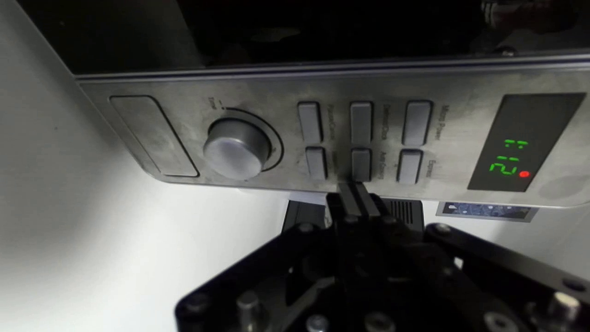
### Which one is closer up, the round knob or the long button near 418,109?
the long button

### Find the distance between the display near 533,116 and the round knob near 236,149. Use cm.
roughly 11.5 cm

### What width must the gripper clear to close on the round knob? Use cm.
roughly 2.8 cm

